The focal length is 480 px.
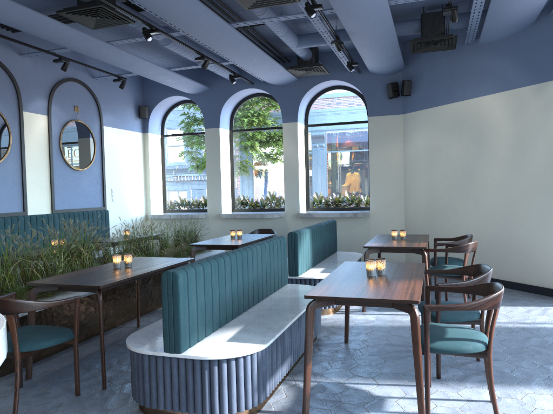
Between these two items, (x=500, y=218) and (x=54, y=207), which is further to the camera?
(x=54, y=207)

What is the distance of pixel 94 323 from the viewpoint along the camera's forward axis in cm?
477

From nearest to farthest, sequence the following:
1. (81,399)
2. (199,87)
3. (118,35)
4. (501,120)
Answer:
(81,399) < (501,120) < (118,35) < (199,87)

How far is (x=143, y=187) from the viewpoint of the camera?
9876 millimetres

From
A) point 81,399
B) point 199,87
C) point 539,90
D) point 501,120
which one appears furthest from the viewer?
point 199,87

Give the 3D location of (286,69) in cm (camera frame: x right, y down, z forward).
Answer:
(17, -229, 799)

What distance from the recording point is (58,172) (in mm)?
7664

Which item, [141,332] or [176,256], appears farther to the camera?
[176,256]

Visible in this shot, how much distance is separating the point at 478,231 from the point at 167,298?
17.8 ft

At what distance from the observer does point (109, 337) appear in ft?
15.6

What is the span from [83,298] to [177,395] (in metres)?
2.13

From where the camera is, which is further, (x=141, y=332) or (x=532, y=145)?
(x=532, y=145)

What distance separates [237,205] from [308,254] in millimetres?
4356

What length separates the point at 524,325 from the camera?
4788mm

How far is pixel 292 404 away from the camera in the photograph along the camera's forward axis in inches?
125

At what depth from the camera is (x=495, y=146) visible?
6639mm

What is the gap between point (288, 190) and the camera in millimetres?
8984

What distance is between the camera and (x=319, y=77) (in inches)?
343

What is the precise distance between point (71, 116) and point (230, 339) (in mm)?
6205

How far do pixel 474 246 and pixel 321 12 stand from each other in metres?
3.17

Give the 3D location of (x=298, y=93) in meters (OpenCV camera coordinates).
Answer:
(0.41, -2.10, 8.85)

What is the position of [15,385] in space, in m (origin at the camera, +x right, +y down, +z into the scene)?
(-1.67, 1.15, 3.08)

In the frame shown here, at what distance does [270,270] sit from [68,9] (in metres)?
3.64
